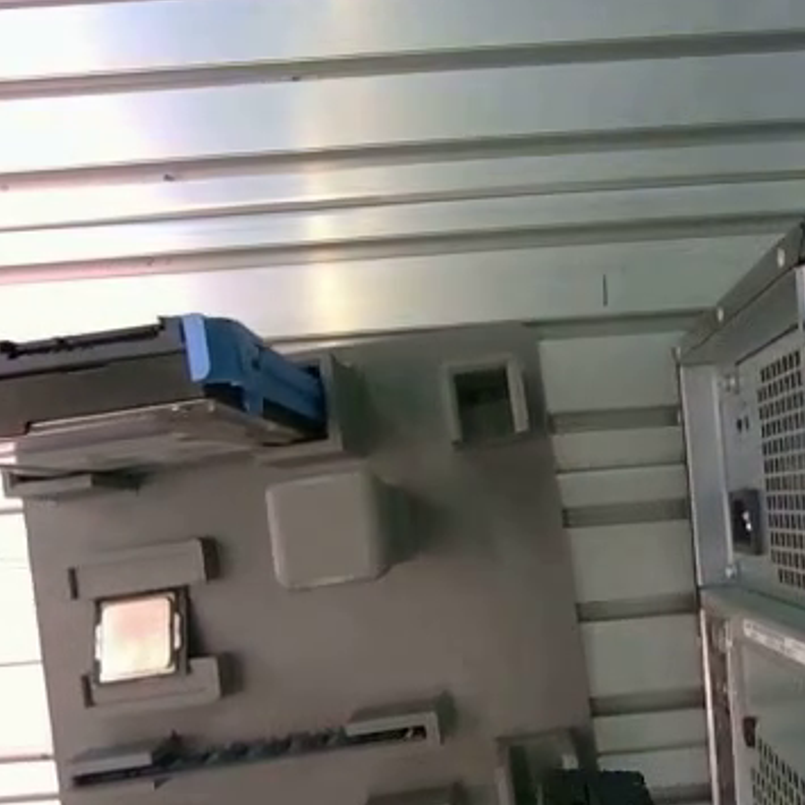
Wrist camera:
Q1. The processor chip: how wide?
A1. 1.5 inches wide.

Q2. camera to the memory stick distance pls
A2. Roughly 13.9 inches.

